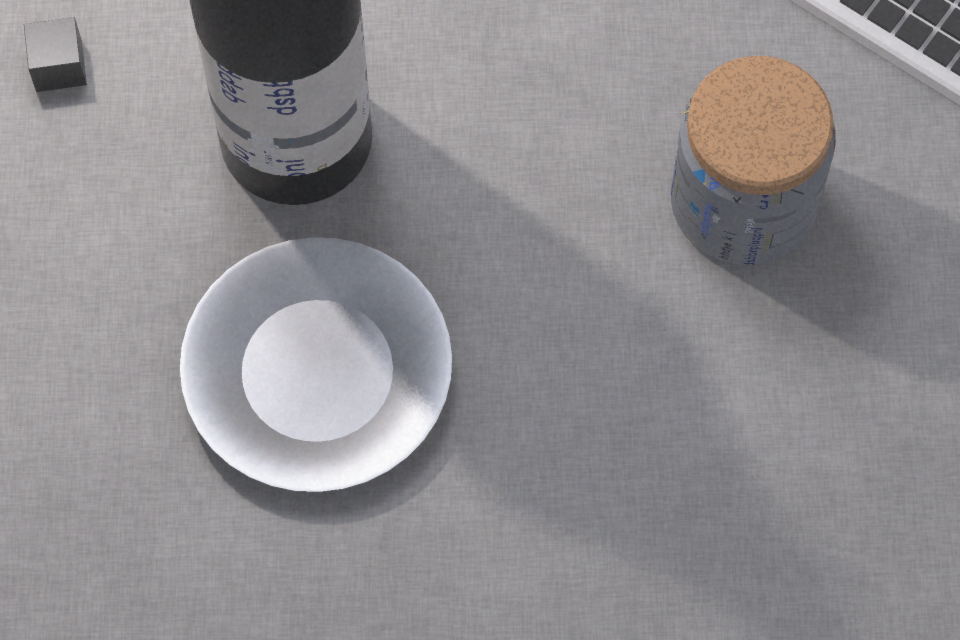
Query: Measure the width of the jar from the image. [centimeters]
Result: approx. 8 cm
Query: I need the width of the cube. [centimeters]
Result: approx. 3 cm
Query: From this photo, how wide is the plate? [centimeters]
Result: approx. 15 cm
